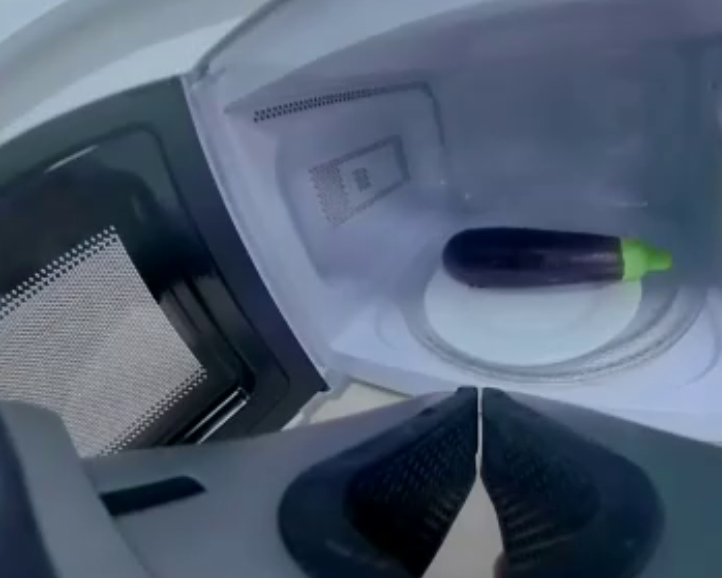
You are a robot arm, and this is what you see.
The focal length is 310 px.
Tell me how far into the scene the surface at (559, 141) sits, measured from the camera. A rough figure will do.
26 cm.
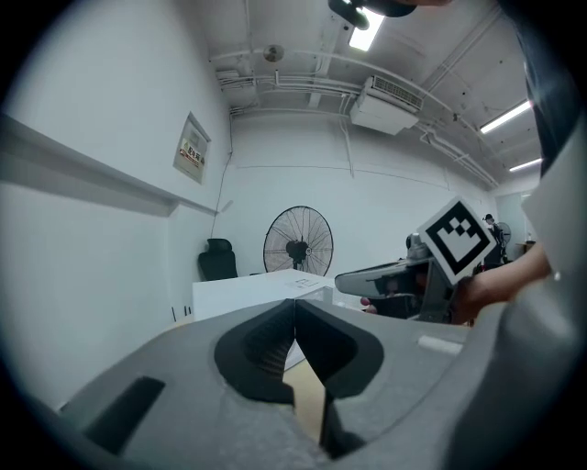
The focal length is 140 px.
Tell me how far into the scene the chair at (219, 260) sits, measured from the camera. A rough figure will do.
134 cm.
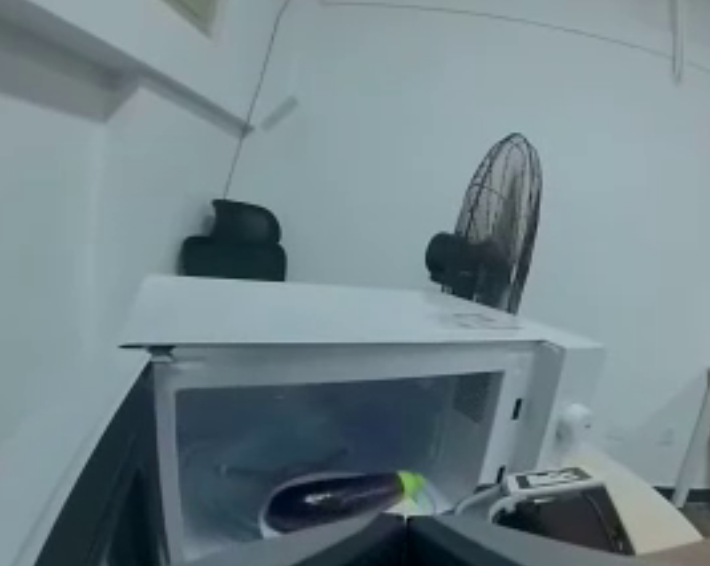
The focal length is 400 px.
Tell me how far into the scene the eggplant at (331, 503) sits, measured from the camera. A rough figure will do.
34 cm.
